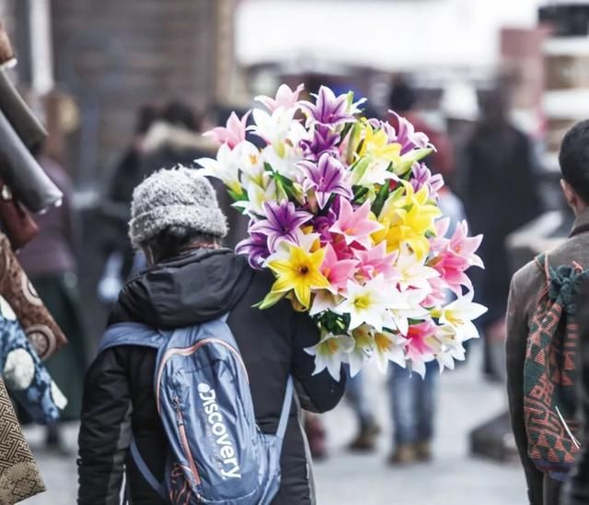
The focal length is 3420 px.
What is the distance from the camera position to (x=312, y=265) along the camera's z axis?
351 inches

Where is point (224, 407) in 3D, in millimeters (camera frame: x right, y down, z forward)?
(-178, 391, 8633)

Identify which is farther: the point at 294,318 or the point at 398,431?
the point at 398,431

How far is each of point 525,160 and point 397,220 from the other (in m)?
13.9

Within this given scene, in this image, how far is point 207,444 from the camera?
8.55 metres

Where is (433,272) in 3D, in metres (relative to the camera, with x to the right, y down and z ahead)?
(0.37, 0.05, 9.12)

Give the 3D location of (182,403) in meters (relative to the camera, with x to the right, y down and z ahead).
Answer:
(-0.28, 0.38, 8.62)

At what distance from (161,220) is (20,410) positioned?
2999 mm

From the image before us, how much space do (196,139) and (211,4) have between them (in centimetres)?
1173

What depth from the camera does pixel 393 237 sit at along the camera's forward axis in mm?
9195

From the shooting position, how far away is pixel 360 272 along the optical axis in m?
9.03

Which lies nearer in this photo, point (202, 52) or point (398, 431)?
point (398, 431)

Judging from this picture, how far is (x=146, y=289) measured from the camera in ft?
29.2

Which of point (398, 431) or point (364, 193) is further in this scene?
point (398, 431)

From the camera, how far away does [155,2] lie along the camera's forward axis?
28219 millimetres

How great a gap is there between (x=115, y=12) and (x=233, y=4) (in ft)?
14.5

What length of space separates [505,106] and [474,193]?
2.07 feet

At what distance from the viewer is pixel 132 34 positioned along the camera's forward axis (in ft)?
91.3

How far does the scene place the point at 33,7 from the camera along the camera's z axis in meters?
25.1

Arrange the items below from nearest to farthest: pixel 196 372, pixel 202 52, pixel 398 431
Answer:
1. pixel 196 372
2. pixel 398 431
3. pixel 202 52

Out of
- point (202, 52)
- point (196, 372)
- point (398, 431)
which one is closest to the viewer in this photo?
point (196, 372)

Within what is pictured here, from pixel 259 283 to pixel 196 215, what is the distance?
0.26 metres

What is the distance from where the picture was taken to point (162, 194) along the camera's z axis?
361 inches
